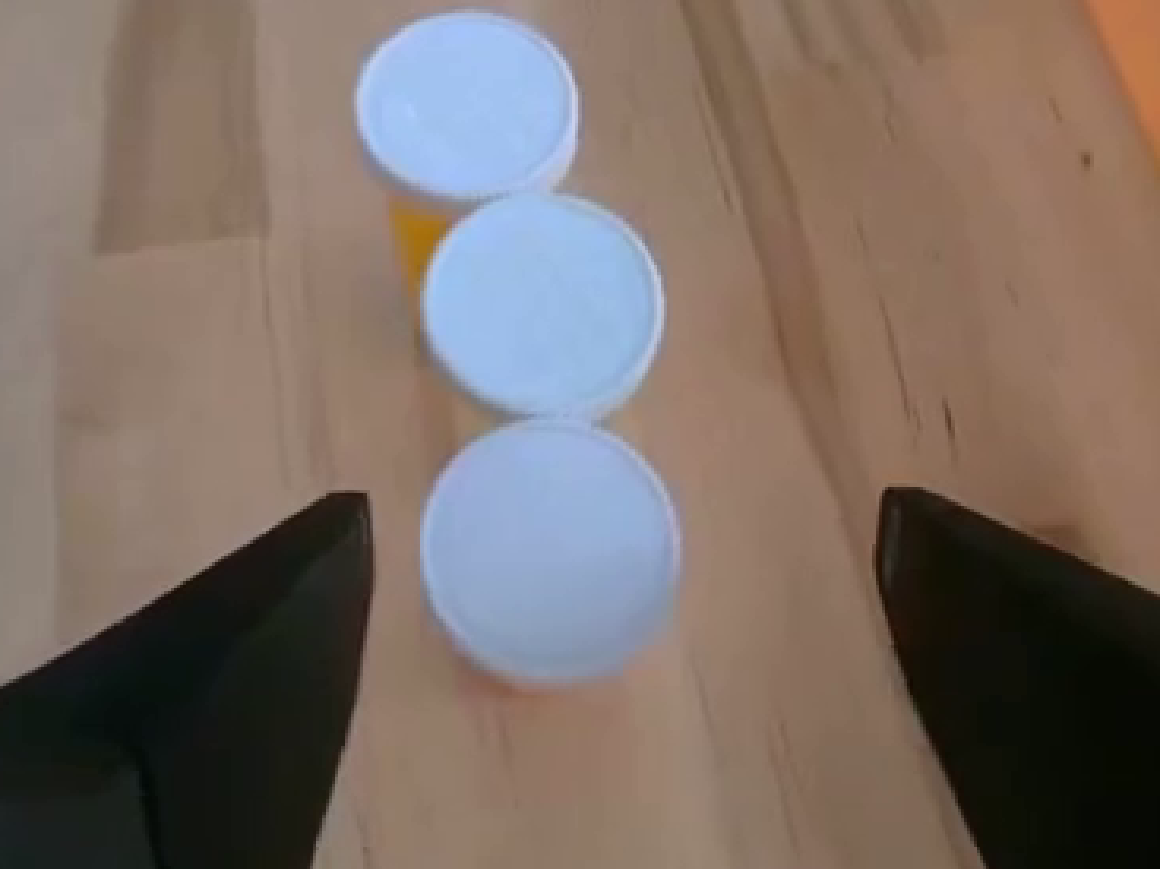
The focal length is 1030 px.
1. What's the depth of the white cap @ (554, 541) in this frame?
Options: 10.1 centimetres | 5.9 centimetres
10.1 centimetres
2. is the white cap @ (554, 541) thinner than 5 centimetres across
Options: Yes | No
Yes
